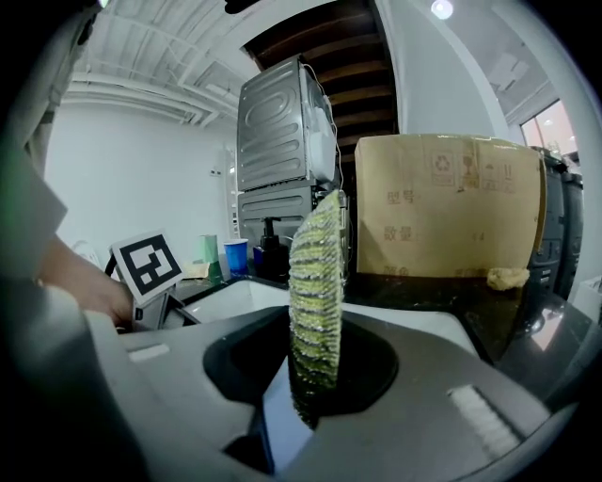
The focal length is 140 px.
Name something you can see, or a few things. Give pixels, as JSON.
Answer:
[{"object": "scrubber", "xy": [315, 274]}]

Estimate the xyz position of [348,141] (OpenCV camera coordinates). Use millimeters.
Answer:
(584, -1234, 1625)

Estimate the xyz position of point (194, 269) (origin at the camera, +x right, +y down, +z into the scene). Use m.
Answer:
(-0.276, 0.086, 0.300)

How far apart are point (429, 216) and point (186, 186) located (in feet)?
7.901

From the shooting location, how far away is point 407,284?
236mm

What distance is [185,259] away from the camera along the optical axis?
1620mm

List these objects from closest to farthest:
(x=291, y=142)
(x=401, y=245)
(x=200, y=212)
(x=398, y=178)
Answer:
1. (x=398, y=178)
2. (x=401, y=245)
3. (x=291, y=142)
4. (x=200, y=212)

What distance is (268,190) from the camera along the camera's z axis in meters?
0.698

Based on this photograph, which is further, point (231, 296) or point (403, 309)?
point (231, 296)

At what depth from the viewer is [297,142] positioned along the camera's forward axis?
585 millimetres

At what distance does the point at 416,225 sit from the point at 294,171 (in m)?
0.533

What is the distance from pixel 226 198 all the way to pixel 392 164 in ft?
8.056

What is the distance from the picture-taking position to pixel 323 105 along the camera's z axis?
736mm

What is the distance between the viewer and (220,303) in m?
0.266

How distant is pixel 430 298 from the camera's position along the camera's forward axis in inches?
7.01

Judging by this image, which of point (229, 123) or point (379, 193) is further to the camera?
point (229, 123)

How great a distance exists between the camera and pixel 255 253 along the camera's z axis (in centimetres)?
33.2

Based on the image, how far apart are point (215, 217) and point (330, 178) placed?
6.584ft
